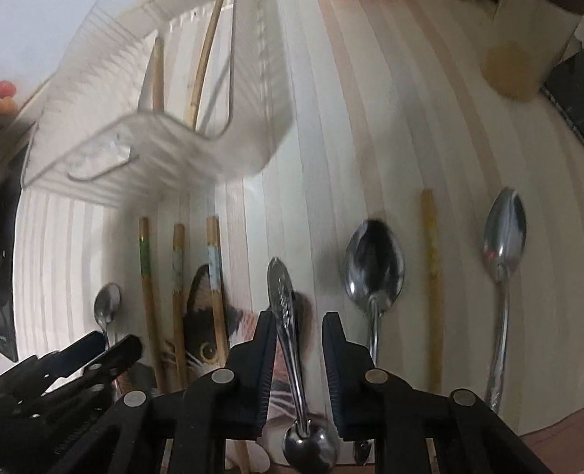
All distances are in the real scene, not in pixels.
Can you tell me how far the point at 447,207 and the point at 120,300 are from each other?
0.26 m

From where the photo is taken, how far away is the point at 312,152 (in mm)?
192

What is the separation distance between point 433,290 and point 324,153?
0.11m

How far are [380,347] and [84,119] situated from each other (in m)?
0.42

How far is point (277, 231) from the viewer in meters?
0.19

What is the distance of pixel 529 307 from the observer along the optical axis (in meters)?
0.14

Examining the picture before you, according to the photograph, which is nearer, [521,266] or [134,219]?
[521,266]

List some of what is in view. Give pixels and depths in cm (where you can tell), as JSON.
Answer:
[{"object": "plain chopstick", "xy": [430, 284], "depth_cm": 15.7}, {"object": "clear plastic holder", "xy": [169, 152]}, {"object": "beige jar", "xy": [531, 25]}, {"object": "patterned-handled spoon", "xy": [288, 341], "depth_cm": 17.1}]

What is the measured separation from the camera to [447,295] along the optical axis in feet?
0.50

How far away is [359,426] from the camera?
0.200ft

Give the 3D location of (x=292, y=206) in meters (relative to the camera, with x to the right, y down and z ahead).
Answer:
(0.000, -0.020, 0.190)

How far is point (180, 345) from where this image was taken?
194 mm

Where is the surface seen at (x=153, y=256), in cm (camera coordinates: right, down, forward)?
(-11.2, 1.5, 21.6)

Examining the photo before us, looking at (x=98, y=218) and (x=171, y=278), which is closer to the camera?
(x=171, y=278)

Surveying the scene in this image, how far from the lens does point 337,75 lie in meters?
0.20

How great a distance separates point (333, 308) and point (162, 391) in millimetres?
153

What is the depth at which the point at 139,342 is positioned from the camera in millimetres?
173

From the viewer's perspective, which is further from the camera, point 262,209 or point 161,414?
point 262,209
